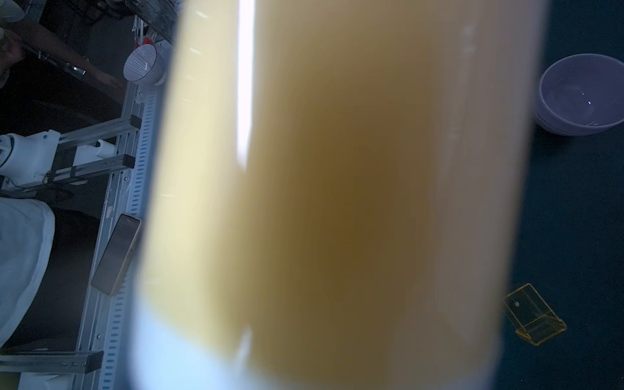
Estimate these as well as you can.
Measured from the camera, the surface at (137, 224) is 529mm away.
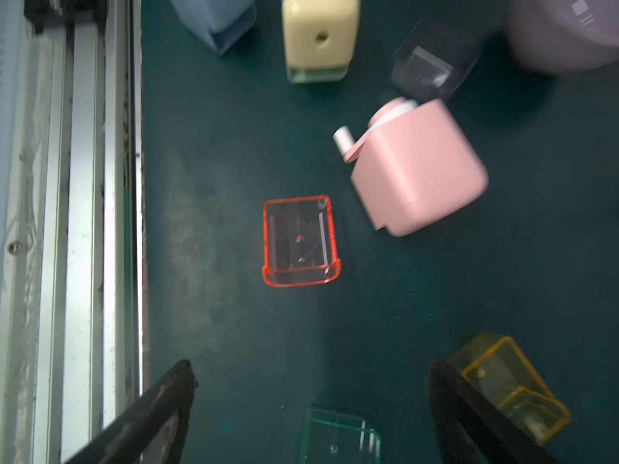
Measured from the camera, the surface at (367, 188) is 206mm away.
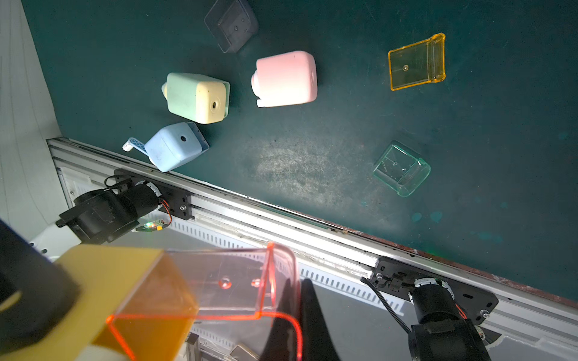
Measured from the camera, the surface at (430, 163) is 297mm away.
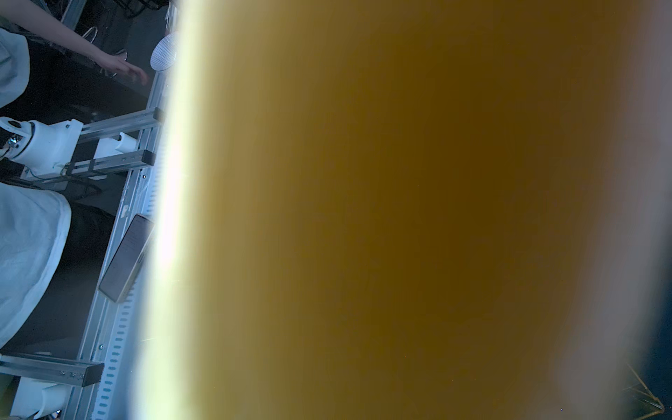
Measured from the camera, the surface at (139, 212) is 540mm away.
